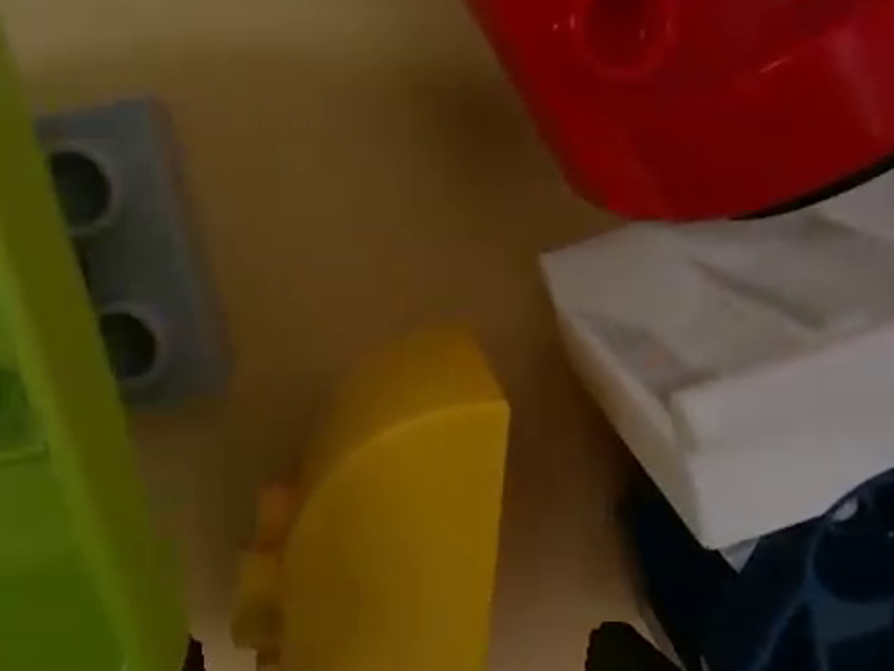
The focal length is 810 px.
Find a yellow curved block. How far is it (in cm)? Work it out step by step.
Location: (400, 604)
Edge pixels: (235, 587), (492, 609)
Apparent size = √((492 - 235)² + (609 - 587)²) = 258 px
True size ≈ 2.7 cm
Depth = focal length × true size / apparent size = 810 × 2.7 / 258 = 8.5 cm
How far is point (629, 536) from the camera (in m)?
0.11
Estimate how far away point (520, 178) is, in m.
0.10
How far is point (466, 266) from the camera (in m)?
0.10
